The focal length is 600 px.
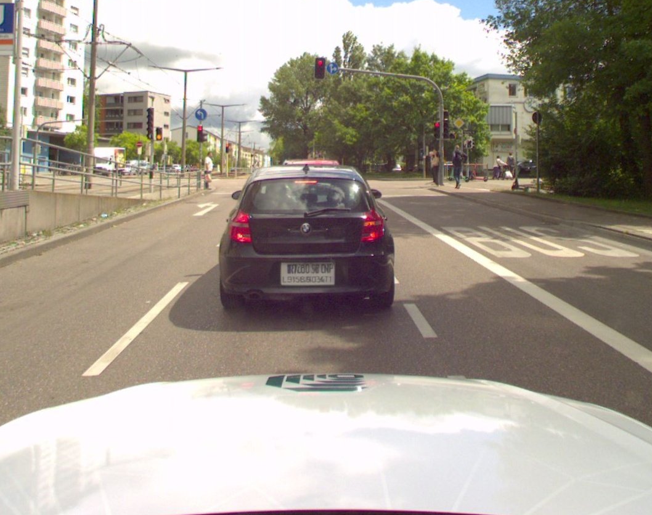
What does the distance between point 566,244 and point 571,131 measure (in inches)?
482

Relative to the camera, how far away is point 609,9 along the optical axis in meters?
17.1

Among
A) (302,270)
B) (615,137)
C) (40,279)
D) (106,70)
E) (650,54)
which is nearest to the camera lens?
(302,270)

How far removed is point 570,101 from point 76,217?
16712 millimetres

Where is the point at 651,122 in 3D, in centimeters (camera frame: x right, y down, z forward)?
(1111, -461, 2033)

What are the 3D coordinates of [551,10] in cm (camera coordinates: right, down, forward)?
(648, -701, 1643)

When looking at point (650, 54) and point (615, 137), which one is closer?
point (650, 54)

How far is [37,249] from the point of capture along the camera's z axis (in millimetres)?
9378

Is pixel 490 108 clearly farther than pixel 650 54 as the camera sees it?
Yes

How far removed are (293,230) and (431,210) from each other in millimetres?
11725

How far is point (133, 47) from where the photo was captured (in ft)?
91.4

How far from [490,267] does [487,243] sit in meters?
2.34

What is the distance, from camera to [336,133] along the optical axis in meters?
69.3

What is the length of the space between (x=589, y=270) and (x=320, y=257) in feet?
14.0

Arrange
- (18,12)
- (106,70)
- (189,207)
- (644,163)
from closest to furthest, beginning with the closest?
(18,12)
(189,207)
(644,163)
(106,70)

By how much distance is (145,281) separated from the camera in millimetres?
7392

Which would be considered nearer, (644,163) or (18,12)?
(18,12)

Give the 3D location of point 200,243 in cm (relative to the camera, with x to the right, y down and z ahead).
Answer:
(-222, -29, 1060)

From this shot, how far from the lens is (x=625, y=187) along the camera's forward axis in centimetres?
2011

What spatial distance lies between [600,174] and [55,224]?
678 inches

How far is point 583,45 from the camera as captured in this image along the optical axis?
13847mm

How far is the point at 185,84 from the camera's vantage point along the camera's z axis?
5085cm

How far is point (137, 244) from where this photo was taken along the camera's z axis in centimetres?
1027
